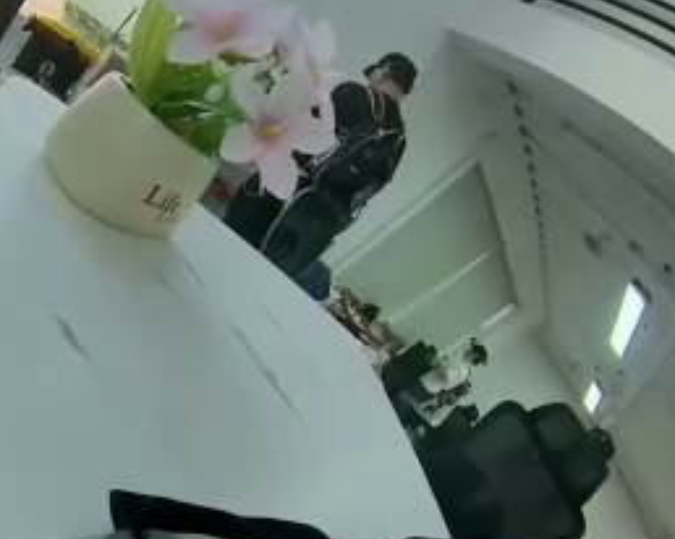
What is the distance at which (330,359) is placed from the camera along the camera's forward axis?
532mm

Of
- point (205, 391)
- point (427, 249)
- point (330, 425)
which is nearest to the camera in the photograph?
point (205, 391)

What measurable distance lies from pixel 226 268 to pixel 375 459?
0.266m

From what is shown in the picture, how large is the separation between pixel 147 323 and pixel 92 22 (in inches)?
103.58

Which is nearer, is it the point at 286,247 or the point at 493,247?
the point at 286,247

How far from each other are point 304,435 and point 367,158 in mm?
1707

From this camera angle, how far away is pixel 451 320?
5842 mm

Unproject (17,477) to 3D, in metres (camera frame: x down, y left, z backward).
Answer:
(0.064, 0.092, -0.081)

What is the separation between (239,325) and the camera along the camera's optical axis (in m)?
0.331

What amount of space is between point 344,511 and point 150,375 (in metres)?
0.194

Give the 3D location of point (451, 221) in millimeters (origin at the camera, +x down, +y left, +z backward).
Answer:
(-487, -1147, -4375)

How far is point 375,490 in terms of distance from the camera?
0.372 meters

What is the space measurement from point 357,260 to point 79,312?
3.920 metres

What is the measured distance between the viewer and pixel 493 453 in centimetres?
139.7

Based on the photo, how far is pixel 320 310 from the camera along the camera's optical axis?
68.8 centimetres

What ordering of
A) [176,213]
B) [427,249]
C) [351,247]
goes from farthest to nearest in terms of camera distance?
[427,249]
[351,247]
[176,213]

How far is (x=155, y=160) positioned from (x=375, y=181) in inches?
70.25

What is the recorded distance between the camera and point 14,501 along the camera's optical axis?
75 millimetres

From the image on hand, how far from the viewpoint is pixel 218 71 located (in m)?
0.214

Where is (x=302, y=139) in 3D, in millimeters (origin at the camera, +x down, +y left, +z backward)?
(-77, 18, -244)

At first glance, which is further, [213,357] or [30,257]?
[213,357]

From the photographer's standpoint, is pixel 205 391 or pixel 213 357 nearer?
pixel 205 391

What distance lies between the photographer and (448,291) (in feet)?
17.390
